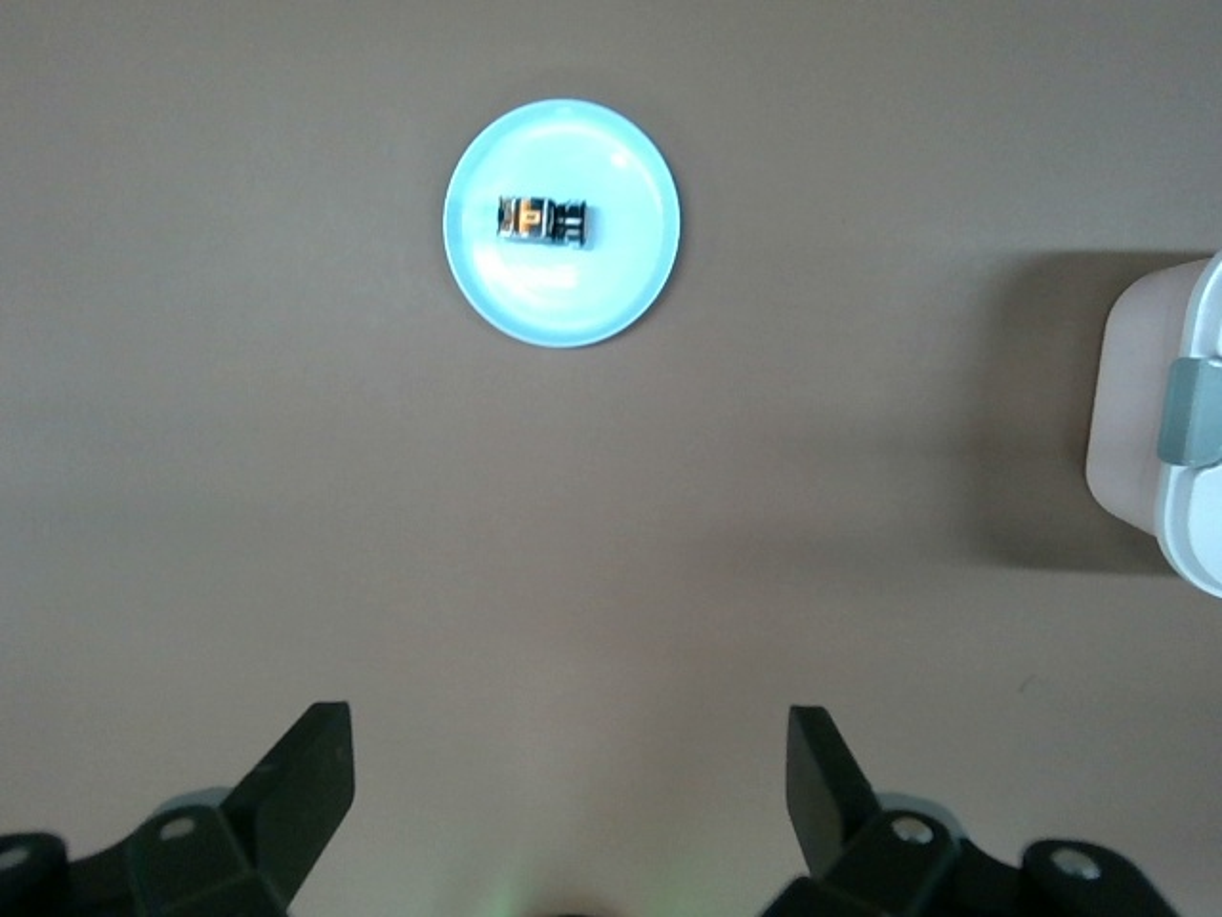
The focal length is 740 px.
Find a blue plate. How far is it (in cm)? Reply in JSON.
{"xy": [562, 151], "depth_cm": 57.5}
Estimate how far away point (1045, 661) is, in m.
0.629
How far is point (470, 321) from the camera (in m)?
0.610
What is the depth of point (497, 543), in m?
0.641
